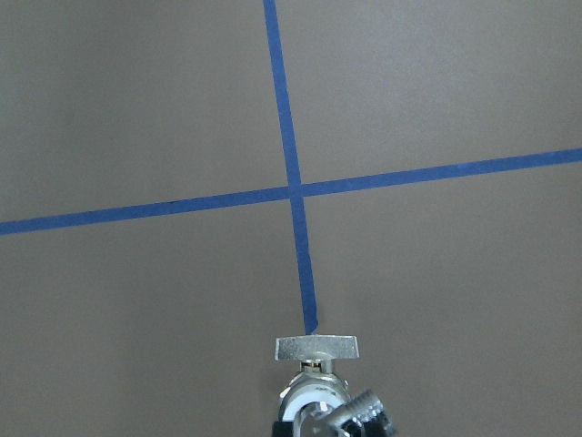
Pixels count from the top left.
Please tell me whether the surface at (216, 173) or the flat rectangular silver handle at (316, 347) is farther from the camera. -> The surface at (216, 173).
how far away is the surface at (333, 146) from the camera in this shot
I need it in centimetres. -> Approx. 32.3 centimetres.
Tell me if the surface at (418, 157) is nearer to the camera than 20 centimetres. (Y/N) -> N.
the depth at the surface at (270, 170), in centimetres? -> Approx. 32.2 centimetres.
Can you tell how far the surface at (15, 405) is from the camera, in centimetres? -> Approx. 29.8 centimetres.
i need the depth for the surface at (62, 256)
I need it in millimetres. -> Approx. 318 millimetres.
